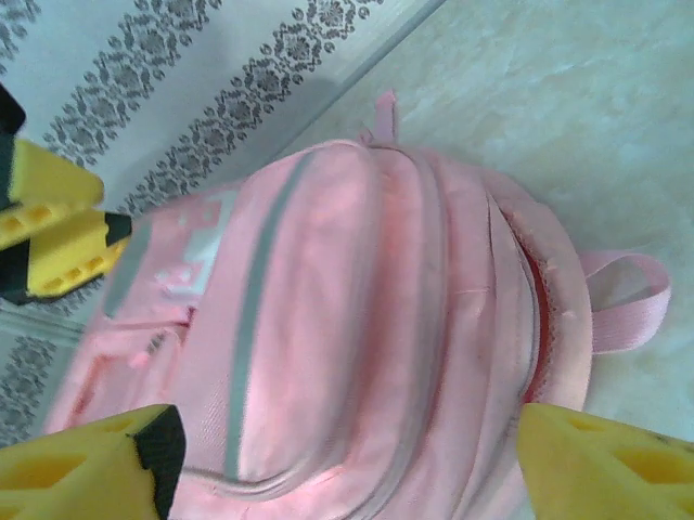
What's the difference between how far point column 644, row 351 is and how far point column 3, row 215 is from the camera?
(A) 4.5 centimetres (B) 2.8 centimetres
A
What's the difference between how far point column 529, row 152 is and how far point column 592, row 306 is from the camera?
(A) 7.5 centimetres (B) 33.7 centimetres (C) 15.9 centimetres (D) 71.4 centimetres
A
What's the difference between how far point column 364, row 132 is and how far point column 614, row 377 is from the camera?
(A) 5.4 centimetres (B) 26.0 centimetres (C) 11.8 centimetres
B
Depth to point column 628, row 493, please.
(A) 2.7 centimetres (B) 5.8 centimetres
B
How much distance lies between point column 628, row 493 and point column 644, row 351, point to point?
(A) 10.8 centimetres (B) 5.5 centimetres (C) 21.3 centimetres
C
